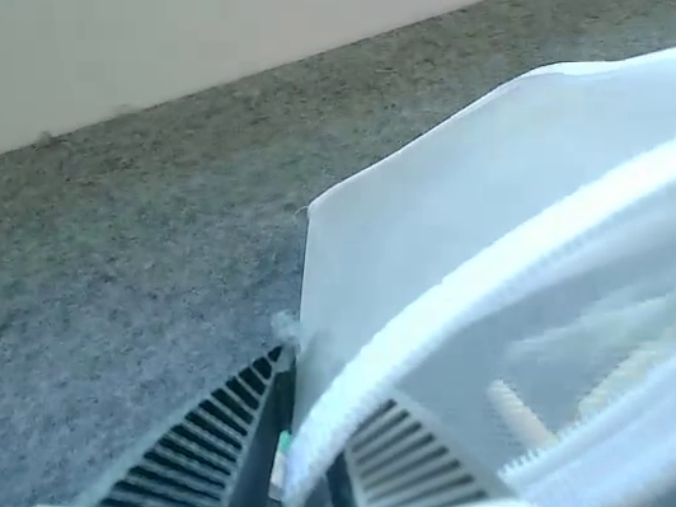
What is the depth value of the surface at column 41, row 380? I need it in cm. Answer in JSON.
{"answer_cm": 28.6}
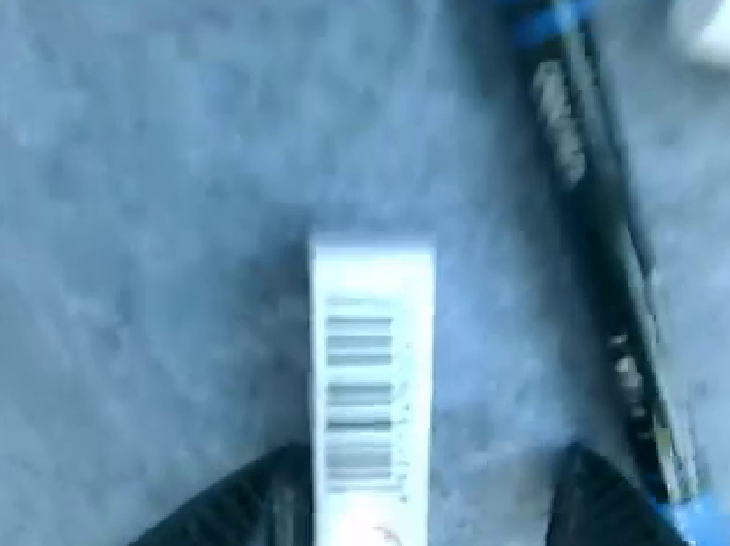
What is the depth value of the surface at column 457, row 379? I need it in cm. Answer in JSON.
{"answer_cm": 12.0}
